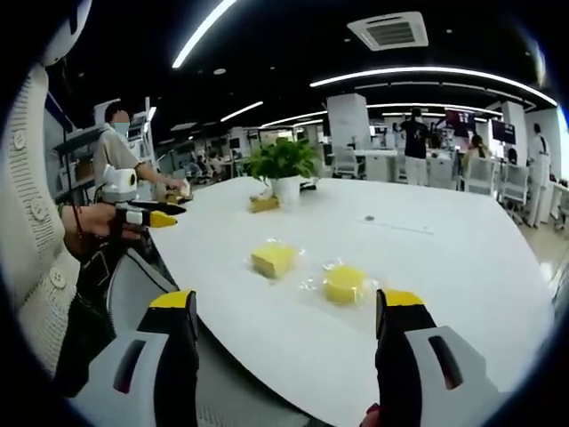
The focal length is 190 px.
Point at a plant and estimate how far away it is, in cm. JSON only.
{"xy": [285, 159], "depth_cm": 85.1}
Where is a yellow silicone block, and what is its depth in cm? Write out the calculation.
Location: (273, 258)
Opposite edges: (251, 254), (291, 265)
Size in pixels = √((291 - 251)² + (265 - 254)²) = 41 px
Real size ≈ 10.1 cm
Distance = focal length × real size / size in pixels = 190 × 10.1 / 41 = 46.8 cm
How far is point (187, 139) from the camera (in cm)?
497.7
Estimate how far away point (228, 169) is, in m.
5.365
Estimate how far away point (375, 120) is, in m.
5.115
